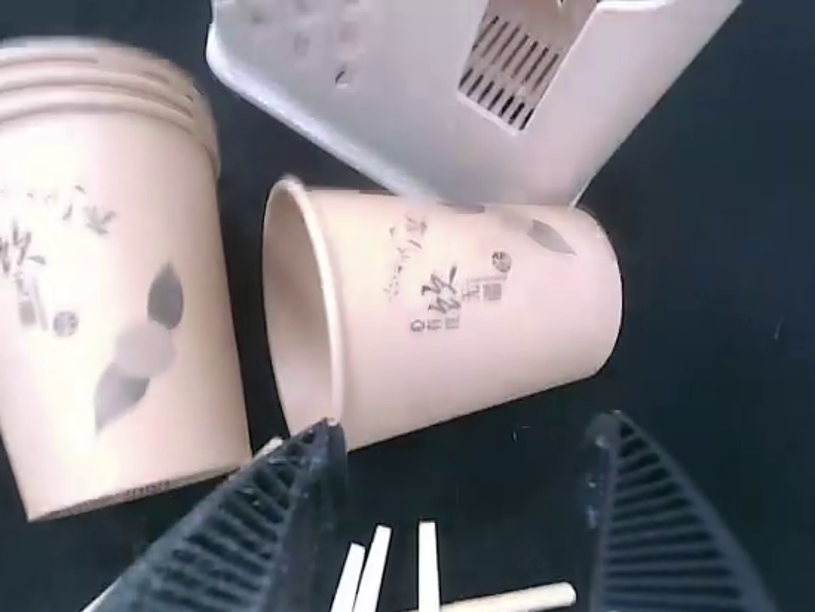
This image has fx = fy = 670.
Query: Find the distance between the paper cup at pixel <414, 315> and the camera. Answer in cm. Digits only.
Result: 14.8
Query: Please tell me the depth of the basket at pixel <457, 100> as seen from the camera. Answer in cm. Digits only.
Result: 18.7
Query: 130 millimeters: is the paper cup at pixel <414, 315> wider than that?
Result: no
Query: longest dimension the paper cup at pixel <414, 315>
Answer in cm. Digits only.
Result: 10.6
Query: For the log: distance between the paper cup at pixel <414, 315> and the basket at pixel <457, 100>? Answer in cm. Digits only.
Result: 7.5
